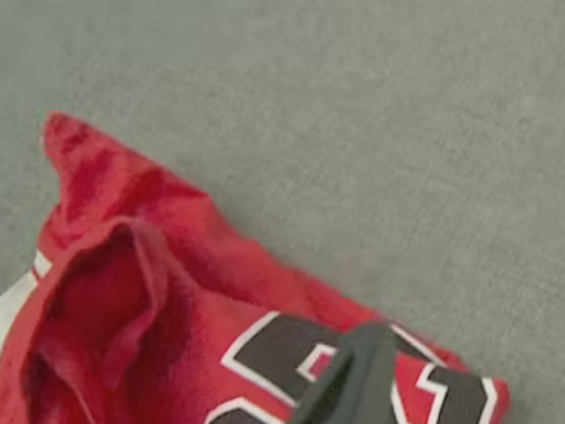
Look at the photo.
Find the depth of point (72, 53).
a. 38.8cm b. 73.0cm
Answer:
a. 38.8cm
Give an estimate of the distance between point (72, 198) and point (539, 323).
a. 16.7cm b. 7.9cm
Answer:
a. 16.7cm
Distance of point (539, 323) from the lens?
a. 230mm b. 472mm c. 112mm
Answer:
a. 230mm
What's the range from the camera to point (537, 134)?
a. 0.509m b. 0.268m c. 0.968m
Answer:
b. 0.268m
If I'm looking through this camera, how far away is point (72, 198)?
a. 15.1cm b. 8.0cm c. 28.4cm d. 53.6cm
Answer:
c. 28.4cm
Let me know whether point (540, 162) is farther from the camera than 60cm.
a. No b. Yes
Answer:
a. No
